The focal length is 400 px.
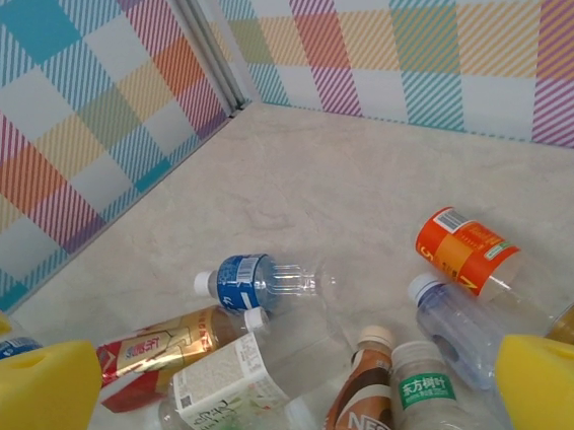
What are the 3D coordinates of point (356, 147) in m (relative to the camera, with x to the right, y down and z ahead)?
(0.105, -0.102, 0.601)

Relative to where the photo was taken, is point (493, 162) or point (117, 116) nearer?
point (493, 162)

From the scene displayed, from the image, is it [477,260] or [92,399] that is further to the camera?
[477,260]

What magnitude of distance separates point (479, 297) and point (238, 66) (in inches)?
25.94

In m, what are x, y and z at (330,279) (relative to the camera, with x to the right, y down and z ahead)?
(0.049, 0.073, 0.451)

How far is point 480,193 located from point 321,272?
0.674 ft

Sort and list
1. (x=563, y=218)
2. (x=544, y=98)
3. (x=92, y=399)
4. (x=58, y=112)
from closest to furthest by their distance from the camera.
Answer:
(x=92, y=399) → (x=563, y=218) → (x=544, y=98) → (x=58, y=112)

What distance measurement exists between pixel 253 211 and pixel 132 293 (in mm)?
202

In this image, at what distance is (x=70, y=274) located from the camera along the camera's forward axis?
634 mm

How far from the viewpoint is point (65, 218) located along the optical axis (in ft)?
2.36

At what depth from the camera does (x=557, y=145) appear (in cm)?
47.8

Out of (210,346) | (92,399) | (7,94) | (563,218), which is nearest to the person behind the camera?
(92,399)

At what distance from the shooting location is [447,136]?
54.4 cm

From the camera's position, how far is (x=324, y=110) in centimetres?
72.9

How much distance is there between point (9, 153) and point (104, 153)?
150mm

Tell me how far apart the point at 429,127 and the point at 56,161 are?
24.39 inches

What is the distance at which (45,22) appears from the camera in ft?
2.01

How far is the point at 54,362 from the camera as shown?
0.08m

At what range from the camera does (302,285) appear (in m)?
0.46

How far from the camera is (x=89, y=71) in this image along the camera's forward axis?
0.68 meters

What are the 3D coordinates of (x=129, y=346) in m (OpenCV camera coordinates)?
(-0.157, 0.130, 0.397)

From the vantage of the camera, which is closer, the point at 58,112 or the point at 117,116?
the point at 58,112

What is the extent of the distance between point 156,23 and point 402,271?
0.64m
